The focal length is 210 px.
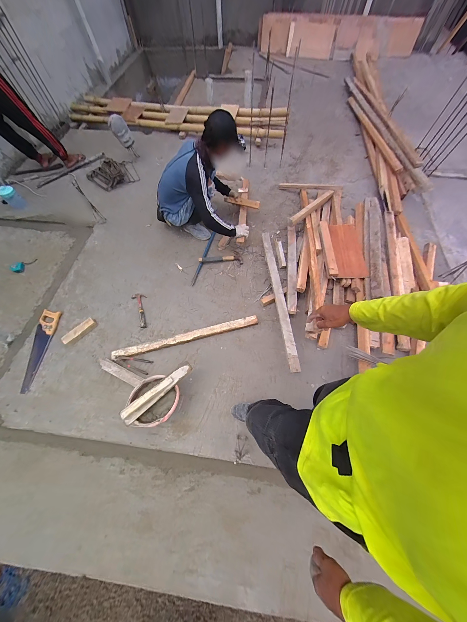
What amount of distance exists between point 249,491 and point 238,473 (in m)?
0.089

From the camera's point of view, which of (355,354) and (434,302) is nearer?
(434,302)

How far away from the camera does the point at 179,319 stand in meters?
1.447

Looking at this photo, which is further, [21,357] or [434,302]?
[21,357]

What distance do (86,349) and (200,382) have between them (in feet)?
2.666

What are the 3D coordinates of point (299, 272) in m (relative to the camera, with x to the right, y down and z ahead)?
(0.452, -0.268, 1.420)

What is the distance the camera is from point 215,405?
119.4 centimetres

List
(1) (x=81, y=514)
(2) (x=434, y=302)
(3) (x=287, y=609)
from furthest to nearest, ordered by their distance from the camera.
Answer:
(1) (x=81, y=514) > (3) (x=287, y=609) > (2) (x=434, y=302)

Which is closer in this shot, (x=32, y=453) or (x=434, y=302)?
(x=434, y=302)

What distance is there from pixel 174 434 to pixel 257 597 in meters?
0.750

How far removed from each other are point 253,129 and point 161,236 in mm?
1626

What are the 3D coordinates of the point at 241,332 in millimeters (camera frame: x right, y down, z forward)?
(57, 144, 1390)

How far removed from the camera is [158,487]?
3.473ft

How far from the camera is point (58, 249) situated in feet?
5.978

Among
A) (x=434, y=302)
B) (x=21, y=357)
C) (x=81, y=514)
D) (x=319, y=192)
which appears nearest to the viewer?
(x=434, y=302)

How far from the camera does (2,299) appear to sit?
1611mm

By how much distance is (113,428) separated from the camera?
1149 millimetres

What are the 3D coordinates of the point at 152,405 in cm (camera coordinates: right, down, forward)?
(-41.4, 48.7, 105.8)

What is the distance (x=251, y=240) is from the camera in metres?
1.719

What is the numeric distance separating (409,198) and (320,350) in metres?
1.686

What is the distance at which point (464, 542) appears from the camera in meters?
0.131

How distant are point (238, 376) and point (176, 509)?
0.712 metres

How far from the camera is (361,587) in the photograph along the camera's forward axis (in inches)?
13.91
